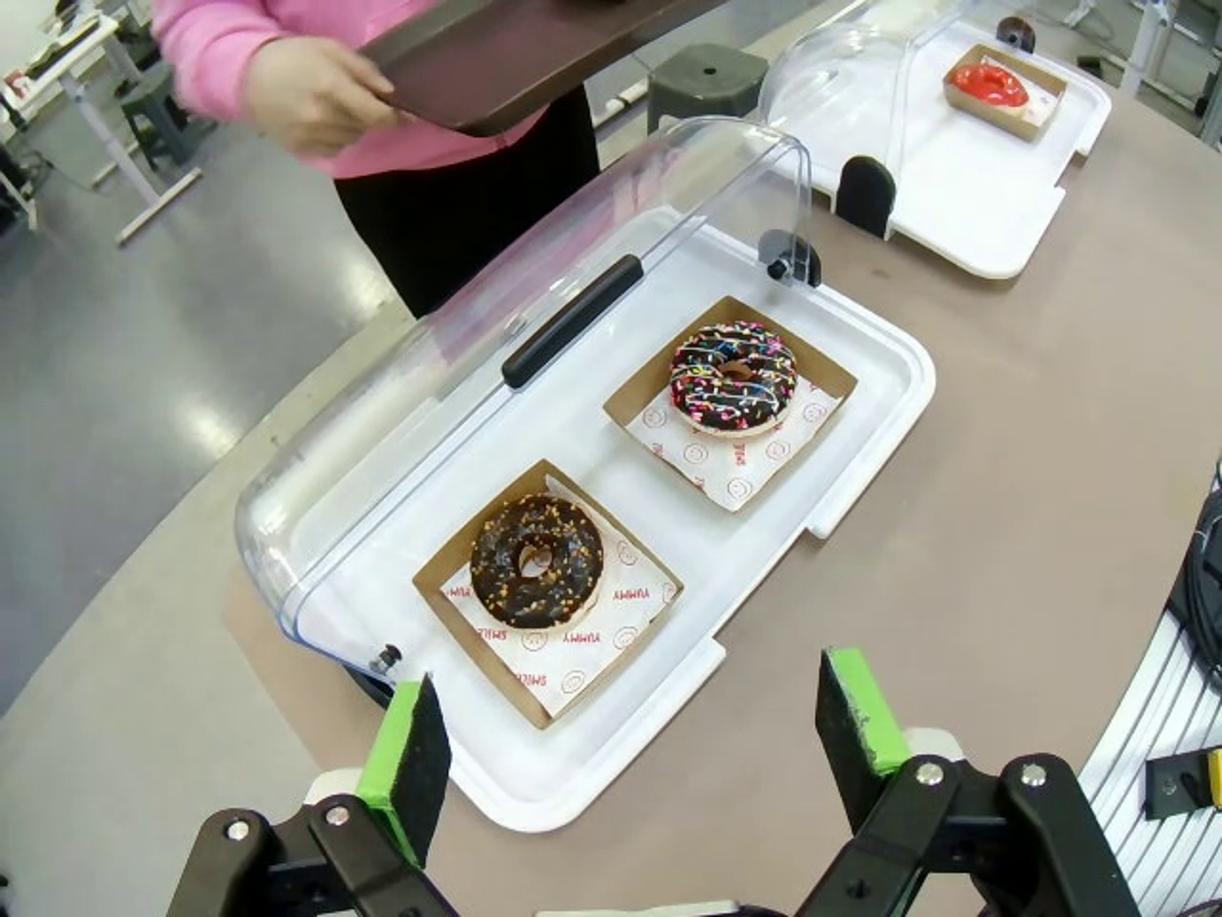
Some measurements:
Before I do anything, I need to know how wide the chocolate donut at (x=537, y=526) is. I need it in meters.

It measures about 0.092 meters.

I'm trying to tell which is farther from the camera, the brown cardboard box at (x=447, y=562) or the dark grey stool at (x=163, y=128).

The dark grey stool, it's more distant.

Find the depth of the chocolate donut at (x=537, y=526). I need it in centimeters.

About 46.3 centimeters from the camera.

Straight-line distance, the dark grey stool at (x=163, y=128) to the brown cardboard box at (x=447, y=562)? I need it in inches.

Estimated: 126.6 inches.

